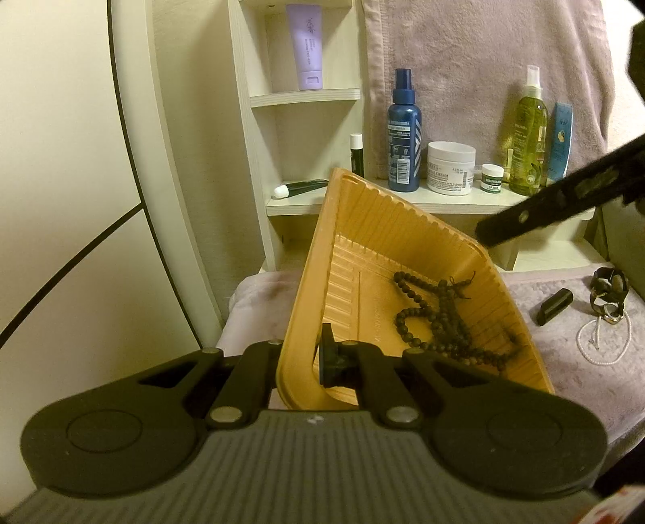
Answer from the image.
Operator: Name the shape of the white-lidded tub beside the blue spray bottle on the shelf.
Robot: a short, wide cylinder
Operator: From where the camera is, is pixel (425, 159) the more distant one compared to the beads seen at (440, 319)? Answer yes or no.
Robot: yes
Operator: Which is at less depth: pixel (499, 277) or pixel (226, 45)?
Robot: pixel (499, 277)
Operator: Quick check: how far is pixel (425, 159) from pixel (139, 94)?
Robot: 16.4 inches
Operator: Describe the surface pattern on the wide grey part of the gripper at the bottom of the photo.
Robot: fine parallel ridges
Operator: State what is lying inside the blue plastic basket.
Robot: The basket is yellow-orange rather than blue, and a dark string of beads is lying in it.
